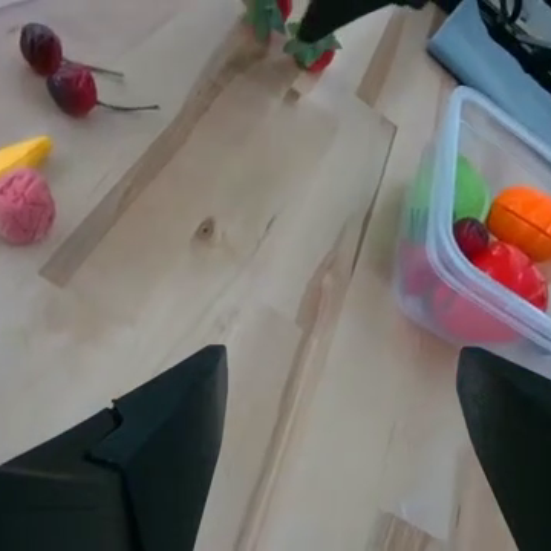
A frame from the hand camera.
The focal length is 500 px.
Input: Sweeping a vertical line from the image's left edge toward its right, would it reach the dark red berry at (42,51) before the strawberry at (314,54)?
Output: yes
Input: If a crop box centered on the strawberry at (314,54) were slid until it was centered on the dark red berry, would it slide right or left?
Output: left
Input: Consider two claims. First: the strawberry at (314,54) is farther from the lens than the dark red berry. Second: the dark red berry is farther from the lens than the strawberry at (314,54). Which one is correct, the second claim or the first claim?
Output: the first claim
